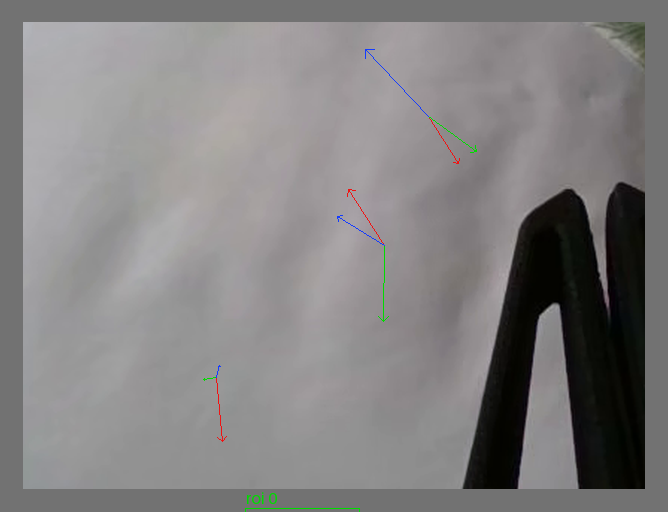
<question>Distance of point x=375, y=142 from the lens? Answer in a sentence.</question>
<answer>In this image, the depth of point x=375, y=142 is roughly 389 mm.</answer>
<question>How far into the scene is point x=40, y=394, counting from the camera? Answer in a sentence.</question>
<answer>Point x=40, y=394 has a depth from the camera of 351 mm.</answer>
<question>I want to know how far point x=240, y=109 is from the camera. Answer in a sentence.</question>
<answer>The camera sees point x=240, y=109 at a depth of 400 mm.</answer>
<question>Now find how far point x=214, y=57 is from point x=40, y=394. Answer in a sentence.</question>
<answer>In the real scene, point x=40, y=394 and point x=214, y=57 are separated by 153 mm, point to point.</answer>
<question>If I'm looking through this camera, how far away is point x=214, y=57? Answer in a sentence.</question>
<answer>The z-distance from the camera to point x=214, y=57 is 416 mm.</answer>
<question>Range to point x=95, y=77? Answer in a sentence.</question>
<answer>Point x=95, y=77 lies at roughly 409 mm from the camera.</answer>
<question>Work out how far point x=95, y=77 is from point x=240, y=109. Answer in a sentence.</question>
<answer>Taking depth into account, point x=95, y=77 and point x=240, y=109 are 59 mm apart.</answer>
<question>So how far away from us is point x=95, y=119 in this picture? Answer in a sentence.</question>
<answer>From where the picture was taken, point x=95, y=119 is about 398 mm away.</answer>
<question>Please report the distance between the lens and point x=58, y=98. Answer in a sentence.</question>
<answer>From the lens, point x=58, y=98 is about 403 mm away.</answer>
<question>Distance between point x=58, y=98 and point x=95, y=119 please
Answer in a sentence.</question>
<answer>Going straight from point x=58, y=98 to point x=95, y=119 covers 18 mm.</answer>
